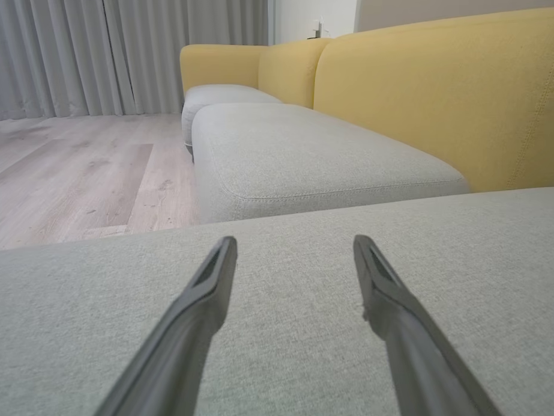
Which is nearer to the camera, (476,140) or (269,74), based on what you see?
(476,140)

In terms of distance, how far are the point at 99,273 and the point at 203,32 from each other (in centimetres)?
348.9

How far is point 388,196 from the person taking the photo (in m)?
0.543

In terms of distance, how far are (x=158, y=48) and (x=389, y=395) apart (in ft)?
11.858

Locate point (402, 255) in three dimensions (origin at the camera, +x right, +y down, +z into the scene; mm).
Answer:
(110, 41, 249)

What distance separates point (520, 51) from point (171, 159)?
165.4cm

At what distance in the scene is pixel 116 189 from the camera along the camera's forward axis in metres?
1.358

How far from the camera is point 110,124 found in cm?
274.5

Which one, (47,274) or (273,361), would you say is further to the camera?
(47,274)

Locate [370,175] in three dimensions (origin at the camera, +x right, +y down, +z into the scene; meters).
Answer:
(0.178, -0.063, 0.555)

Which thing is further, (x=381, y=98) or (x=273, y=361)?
(x=381, y=98)

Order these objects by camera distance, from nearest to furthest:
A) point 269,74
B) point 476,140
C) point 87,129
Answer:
point 476,140, point 269,74, point 87,129

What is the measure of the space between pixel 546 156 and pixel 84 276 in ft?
2.592

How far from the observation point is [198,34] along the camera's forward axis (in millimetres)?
3124

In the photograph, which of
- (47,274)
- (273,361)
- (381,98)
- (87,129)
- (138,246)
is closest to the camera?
(273,361)

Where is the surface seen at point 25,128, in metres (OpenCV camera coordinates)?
(-2.073, -0.652, 2.489)

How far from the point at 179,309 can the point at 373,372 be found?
0.126 m

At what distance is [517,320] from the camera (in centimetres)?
17.7

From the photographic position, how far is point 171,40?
3075mm

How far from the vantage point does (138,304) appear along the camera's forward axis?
20.4 cm

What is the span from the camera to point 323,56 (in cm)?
140.1

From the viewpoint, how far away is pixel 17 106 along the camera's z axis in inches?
114.15

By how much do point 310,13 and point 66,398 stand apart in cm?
258.2
